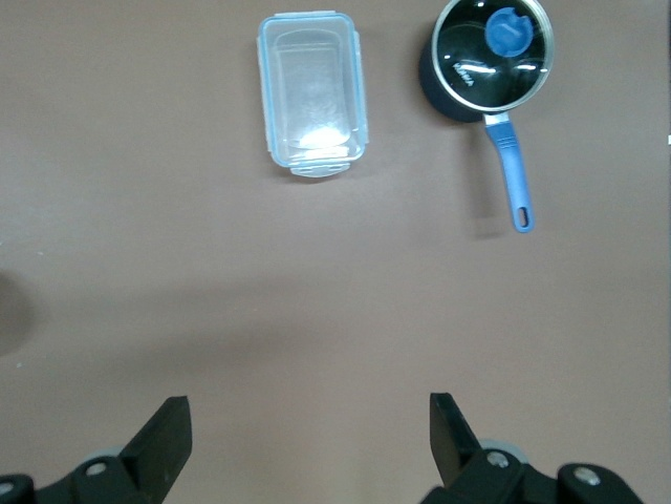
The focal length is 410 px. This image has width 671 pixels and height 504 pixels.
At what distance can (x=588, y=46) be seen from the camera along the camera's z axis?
0.641m

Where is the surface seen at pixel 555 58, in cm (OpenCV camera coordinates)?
(34.6, -31.1, 64.0)

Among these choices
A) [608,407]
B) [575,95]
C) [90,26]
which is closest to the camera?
[90,26]

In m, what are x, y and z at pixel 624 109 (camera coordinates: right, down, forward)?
(0.466, -0.234, 0.654)

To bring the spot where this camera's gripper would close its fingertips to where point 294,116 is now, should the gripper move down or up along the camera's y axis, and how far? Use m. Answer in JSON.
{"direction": "up", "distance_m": 0.261}

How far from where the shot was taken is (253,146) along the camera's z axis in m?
0.618

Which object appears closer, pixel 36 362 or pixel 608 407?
pixel 36 362

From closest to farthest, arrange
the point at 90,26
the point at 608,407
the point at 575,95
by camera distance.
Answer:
1. the point at 90,26
2. the point at 575,95
3. the point at 608,407

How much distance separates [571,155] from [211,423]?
728 millimetres

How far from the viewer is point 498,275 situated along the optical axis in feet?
2.179

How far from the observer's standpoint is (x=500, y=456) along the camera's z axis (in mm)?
104

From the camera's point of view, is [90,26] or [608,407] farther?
[608,407]

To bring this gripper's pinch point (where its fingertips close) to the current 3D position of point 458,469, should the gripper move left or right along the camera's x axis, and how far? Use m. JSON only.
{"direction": "right", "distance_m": 0.045}

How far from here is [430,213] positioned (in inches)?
25.51

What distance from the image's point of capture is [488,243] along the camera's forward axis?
0.658 metres

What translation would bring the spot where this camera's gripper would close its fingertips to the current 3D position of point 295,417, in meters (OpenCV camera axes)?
(-0.059, 0.207, 0.497)

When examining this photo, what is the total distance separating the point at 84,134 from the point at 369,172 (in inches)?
17.00

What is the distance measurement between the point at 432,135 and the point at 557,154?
209mm

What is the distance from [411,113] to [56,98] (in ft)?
1.744

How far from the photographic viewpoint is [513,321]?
26.49 inches

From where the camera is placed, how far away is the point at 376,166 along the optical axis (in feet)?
2.085

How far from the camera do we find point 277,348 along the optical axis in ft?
2.126

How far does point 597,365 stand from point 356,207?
19.52 inches

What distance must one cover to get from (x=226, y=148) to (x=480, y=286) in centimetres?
45.8

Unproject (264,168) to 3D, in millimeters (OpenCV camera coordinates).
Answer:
(-113, -130, 623)

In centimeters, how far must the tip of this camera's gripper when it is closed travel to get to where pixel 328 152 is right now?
47.8
